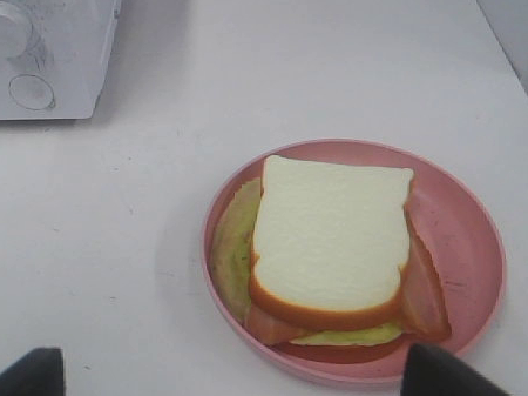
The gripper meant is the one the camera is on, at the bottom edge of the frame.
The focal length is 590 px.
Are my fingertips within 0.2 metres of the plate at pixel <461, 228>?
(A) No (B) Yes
A

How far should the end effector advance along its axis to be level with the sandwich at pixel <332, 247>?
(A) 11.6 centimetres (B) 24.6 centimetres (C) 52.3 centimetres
B

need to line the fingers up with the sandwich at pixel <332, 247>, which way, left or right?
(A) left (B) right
B

